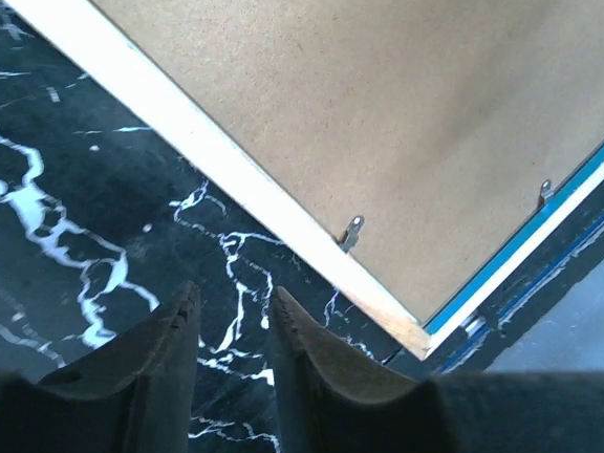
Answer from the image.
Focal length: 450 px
<question>In this image, which is closer: pixel (495, 143) or pixel (199, 34)?
a) pixel (199, 34)
b) pixel (495, 143)</question>
<answer>a</answer>
<question>What's the depth to pixel (343, 234)?
a) 16.4 in
b) 8.8 in</question>
<answer>b</answer>
<question>Give me the range from the camera to pixel (403, 162).
a) 59.4 in
b) 8.7 in
c) 16.5 in
d) 31.3 in</question>
<answer>b</answer>
<question>Tell me how far into the scene pixel (136, 378) sits, measured from the camera.
a) 1.4 in
b) 0.7 in
c) 2.8 in</question>
<answer>c</answer>
<question>Depth reading at pixel (453, 173)?
a) 20.1 in
b) 9.6 in</question>
<answer>b</answer>
<question>How far back from the lens is pixel (120, 197)?
a) 12.8 in
b) 6.4 in</question>
<answer>b</answer>
